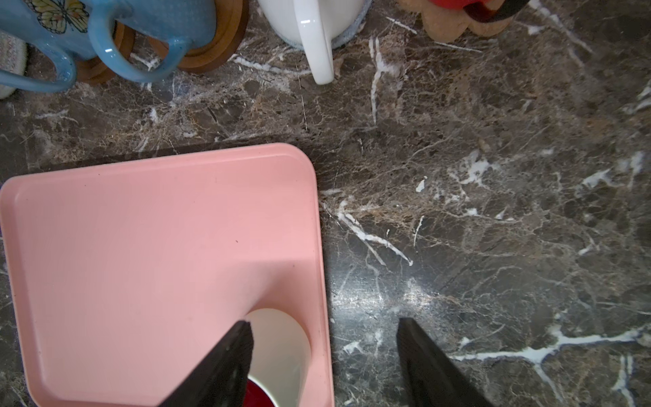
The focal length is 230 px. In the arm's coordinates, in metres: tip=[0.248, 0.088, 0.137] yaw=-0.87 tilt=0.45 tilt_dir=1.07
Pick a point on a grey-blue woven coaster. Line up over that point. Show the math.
Grey-blue woven coaster: pixel (345, 38)
Where the gripper would land: (346, 250)
Error right in the picture ≈ 0.001 m
Error up in the picture ≈ 0.181 m
Picture right, in the arm's axes = (cos(yaw), sin(yaw)) = (cos(-0.87), sin(-0.87)) = (0.645, -0.764)
Picture up, in the arm's axes = (-sin(yaw), cos(yaw)) = (0.764, 0.645)
Move = error right * picture right + error up * picture up = 0.001 * (0.645, -0.764) + 0.181 * (0.764, 0.645) = (0.139, 0.116) m
New position = tip + move = (0.248, 0.088) + (0.139, 0.116) = (0.387, 0.204) m
Distance to move = sqrt(0.139^2 + 0.116^2) = 0.181 m
Lined up already (within 0.02 m)? 0.181 >= 0.02, so no
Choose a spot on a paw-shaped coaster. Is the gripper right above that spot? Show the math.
Paw-shaped coaster: pixel (447, 20)
Where the gripper would land: (346, 250)
Error right in the picture ≈ 0.085 m
Error up in the picture ≈ 0.186 m
Picture right, in the arm's axes = (cos(yaw), sin(yaw)) = (cos(-0.87), sin(-0.87)) = (0.645, -0.764)
Picture up, in the arm's axes = (-sin(yaw), cos(yaw)) = (0.764, 0.645)
Move = error right * picture right + error up * picture up = 0.085 * (0.645, -0.764) + 0.186 * (0.764, 0.645) = (0.197, 0.055) m
New position = tip + move = (0.248, 0.088) + (0.197, 0.055) = (0.445, 0.143) m
Distance to move = sqrt(0.197^2 + 0.055^2) = 0.205 m
Lined up (within 0.02 m)? 0.205 >= 0.02, so no
